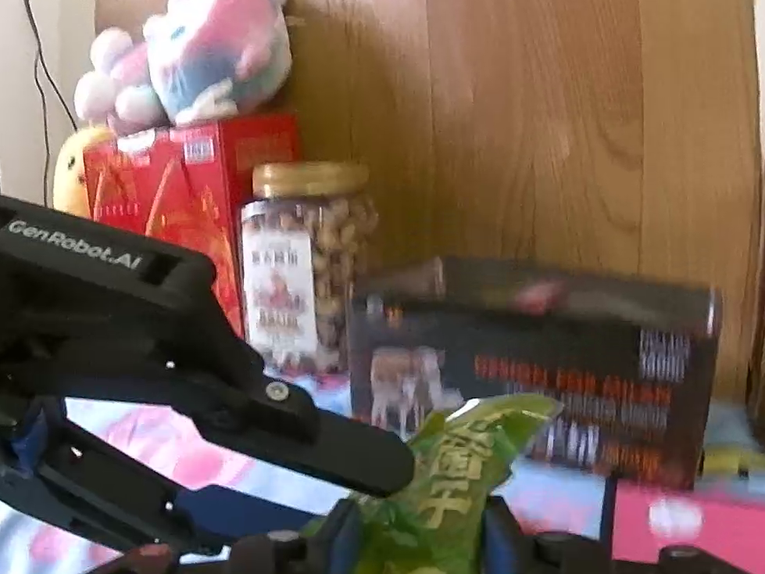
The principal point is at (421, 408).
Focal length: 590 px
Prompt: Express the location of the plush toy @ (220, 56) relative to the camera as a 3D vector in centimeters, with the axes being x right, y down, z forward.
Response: -15.8, -25.8, 40.7

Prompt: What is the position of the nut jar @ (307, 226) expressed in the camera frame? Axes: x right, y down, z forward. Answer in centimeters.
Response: -7.5, -10.2, 39.2

